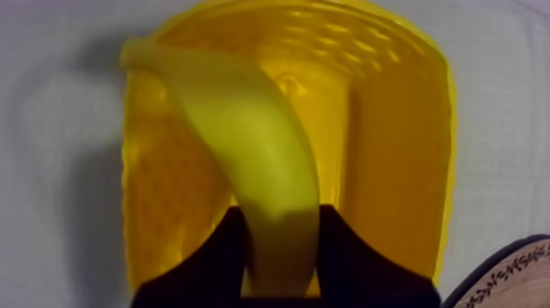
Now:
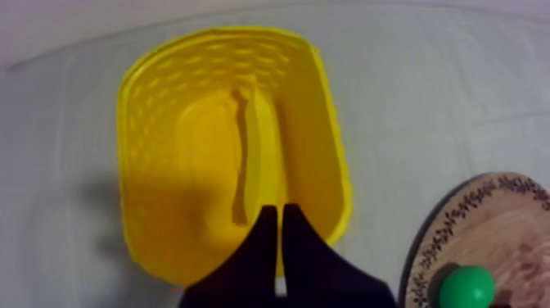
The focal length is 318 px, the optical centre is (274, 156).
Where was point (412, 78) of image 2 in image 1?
[509, 101]
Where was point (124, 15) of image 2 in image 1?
out of view
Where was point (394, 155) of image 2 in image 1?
[466, 194]
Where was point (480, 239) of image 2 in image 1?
[509, 302]
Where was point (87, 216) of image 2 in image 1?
[72, 192]
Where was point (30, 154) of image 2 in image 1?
[8, 93]
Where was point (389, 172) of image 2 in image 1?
[454, 213]
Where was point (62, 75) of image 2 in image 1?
out of view
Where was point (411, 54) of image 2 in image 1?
[514, 70]
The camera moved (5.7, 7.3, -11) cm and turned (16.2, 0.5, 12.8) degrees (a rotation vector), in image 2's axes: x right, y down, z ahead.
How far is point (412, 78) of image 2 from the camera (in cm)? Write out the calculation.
Match in image 1: (509, 101)
Lens distortion: too large to triangulate
Depth ≈ 40.7 cm
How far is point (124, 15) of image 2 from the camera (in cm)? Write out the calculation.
Match in image 1: out of view, so can't triangulate
Depth ≈ 38.7 cm
